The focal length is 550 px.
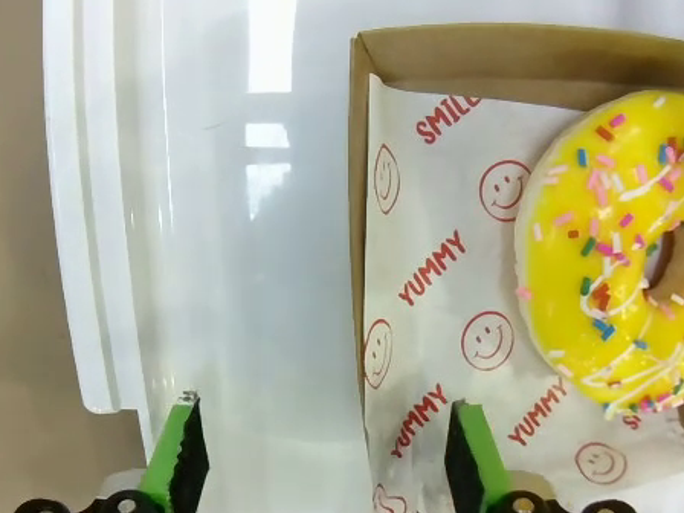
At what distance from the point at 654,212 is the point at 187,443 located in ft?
0.422

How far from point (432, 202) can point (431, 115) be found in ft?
0.078

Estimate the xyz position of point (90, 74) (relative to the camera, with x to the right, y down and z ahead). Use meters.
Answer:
(-0.062, -0.046, 0.124)

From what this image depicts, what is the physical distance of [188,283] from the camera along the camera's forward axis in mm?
156

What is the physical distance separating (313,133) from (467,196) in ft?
0.150

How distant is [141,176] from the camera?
142 mm

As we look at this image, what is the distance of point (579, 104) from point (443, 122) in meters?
0.041

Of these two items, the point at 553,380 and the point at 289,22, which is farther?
the point at 553,380

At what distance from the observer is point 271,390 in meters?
0.167

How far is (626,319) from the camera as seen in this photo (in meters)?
0.132

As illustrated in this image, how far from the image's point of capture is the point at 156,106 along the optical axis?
0.141 m

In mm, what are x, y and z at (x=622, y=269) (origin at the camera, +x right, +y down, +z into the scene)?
(71, 3, 128)

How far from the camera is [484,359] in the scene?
0.525 ft

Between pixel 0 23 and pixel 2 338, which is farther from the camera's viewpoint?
pixel 2 338

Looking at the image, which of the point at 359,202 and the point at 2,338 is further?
the point at 2,338

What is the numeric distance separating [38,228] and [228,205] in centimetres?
6.4

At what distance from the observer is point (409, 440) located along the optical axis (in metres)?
0.159

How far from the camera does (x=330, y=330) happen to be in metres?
0.163

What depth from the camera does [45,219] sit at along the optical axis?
15.6 centimetres

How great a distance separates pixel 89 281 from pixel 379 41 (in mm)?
95

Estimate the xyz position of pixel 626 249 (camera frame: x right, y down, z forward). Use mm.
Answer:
(71, -2, 127)
